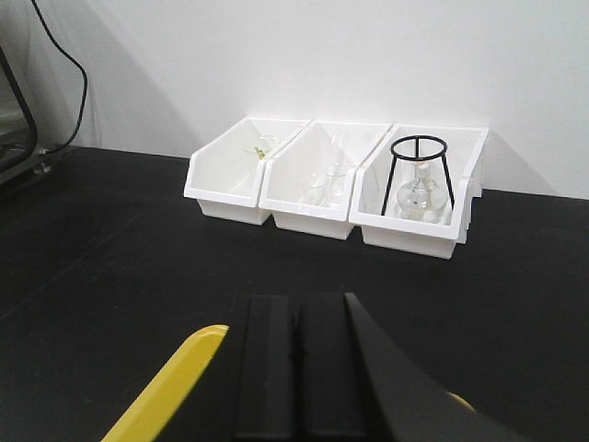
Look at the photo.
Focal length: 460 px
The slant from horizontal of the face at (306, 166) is 86 degrees.
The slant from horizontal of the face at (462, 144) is 55 degrees.
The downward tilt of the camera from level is 33 degrees.
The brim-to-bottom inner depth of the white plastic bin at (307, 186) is 10.0 cm.
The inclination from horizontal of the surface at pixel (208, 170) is 80 degrees.
